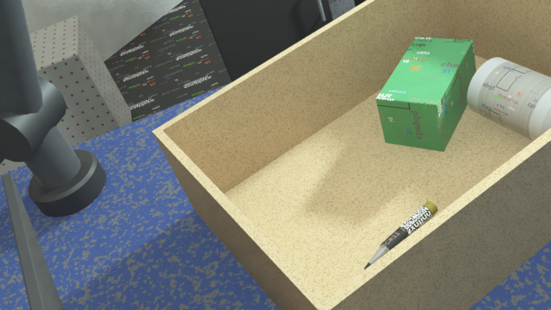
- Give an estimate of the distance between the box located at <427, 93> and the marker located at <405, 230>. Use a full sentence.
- A straight line from the box located at <427, 93> to the marker located at <405, 230> would be 150 mm long.
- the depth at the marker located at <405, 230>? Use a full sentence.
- The camera sees the marker located at <405, 230> at a depth of 566 mm.
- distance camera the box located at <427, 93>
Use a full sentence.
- The box located at <427, 93> is at a depth of 623 mm.
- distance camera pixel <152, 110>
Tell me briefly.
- Looking through the camera, pixel <152, 110> is about 2690 mm away.
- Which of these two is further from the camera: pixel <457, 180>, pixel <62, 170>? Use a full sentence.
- Between pixel <457, 180> and pixel <62, 170>, the one lying at greater depth is pixel <62, 170>.
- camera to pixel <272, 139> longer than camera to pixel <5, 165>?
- no
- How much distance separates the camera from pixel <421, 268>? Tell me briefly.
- The depth of pixel <421, 268> is 438 mm.
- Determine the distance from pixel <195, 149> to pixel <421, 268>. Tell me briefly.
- The straight-line distance between pixel <195, 149> and pixel <421, 268> is 296 mm.
